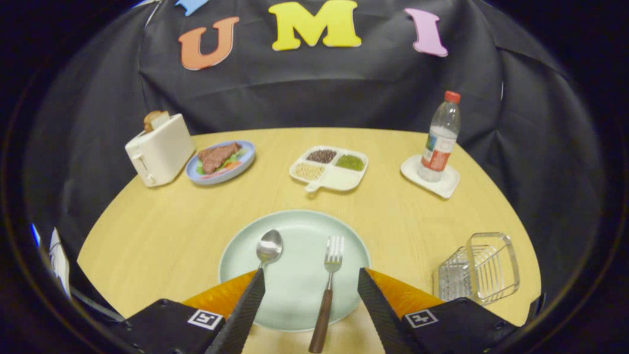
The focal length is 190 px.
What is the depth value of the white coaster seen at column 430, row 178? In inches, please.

15 inches

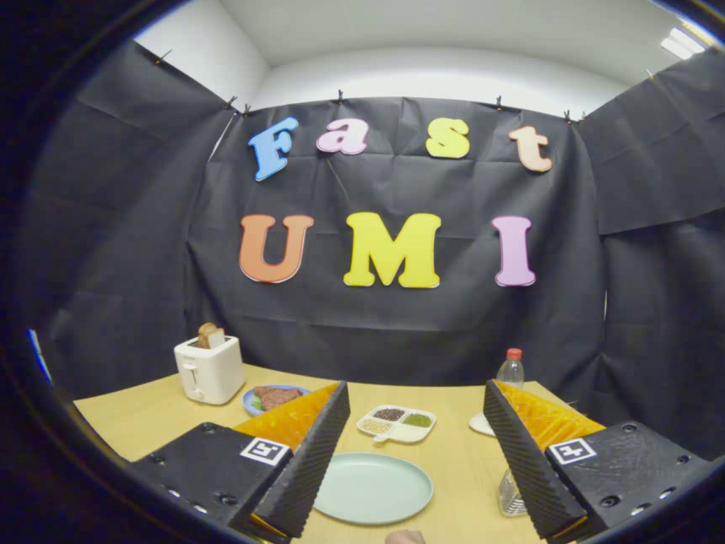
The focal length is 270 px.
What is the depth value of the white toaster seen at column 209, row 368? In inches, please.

20 inches

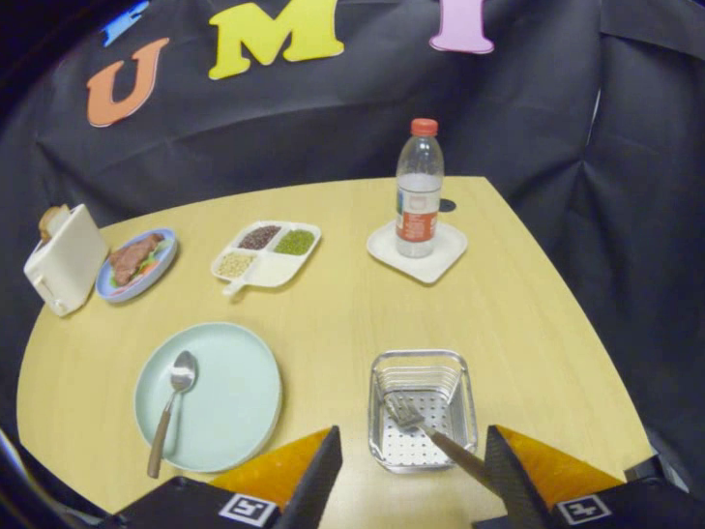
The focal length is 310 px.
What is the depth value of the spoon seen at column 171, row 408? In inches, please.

11 inches

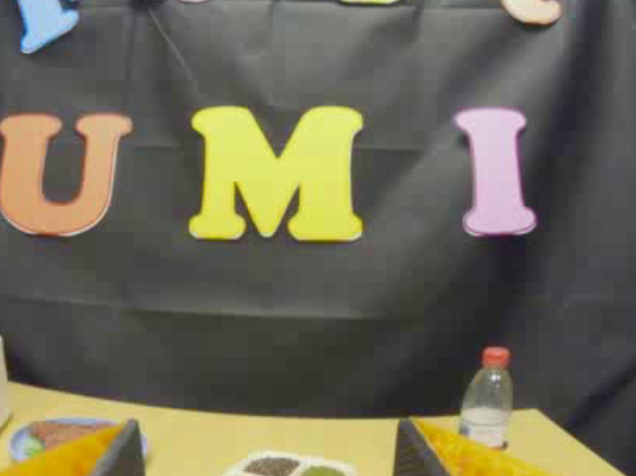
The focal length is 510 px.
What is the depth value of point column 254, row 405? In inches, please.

38 inches

